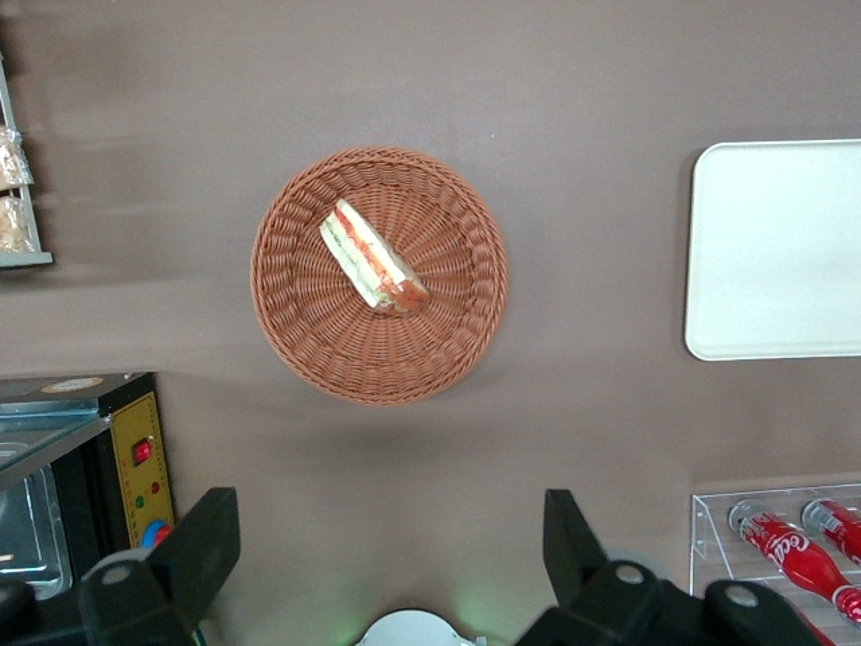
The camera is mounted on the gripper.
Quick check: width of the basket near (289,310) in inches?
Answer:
11.5 in
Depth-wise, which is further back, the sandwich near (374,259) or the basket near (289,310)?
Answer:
The basket
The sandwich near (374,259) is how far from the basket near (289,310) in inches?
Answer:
6.1 in
